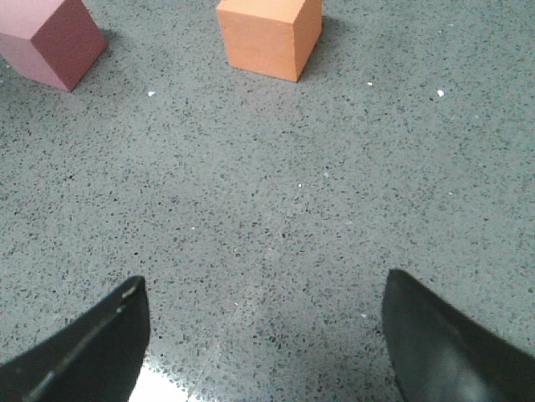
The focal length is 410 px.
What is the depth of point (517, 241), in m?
0.262
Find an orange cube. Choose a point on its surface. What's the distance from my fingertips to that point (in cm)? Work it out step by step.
Where the fingertips would meet: pixel (275, 304), depth ≈ 11.7 cm
Orange cube: pixel (270, 35), depth ≈ 30.6 cm
Forward = object depth - fingertip depth = 30.6 - 11.7 = 18.9 cm
Right of the fingertips ≈ 0.1 cm
Down from the fingertips ≈ -14.7 cm
Total distance = √(forward² + right² + down²) = √(18.9² + 0.1² + (-14.7)²) = 23.9 cm
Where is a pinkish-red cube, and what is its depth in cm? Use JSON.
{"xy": [53, 41], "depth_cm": 32.9}
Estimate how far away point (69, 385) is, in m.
0.068
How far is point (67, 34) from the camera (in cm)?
33.8
